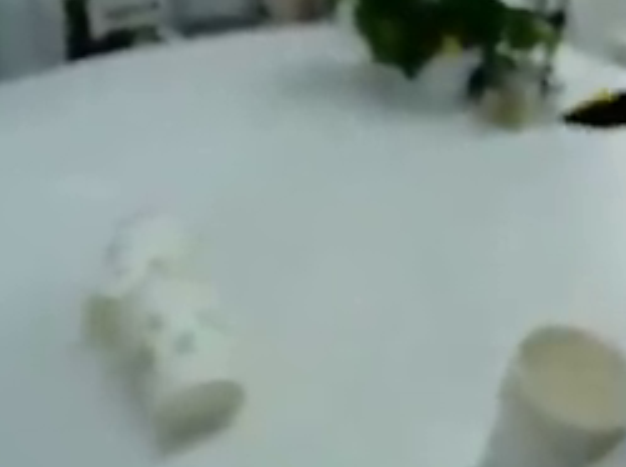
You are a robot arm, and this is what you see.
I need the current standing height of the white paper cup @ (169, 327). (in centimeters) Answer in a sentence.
Its top is 6.2 centimeters up.
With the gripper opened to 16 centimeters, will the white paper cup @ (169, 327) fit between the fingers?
Yes.
